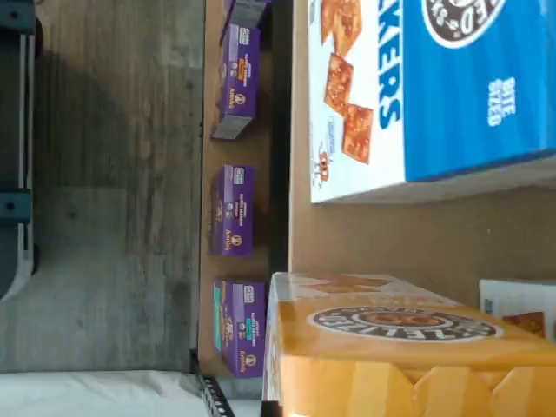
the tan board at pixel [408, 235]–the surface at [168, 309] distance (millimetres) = 747
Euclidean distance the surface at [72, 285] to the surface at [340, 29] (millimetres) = 843
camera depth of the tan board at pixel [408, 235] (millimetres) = 360
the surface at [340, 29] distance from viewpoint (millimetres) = 286
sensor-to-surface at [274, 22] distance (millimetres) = 404
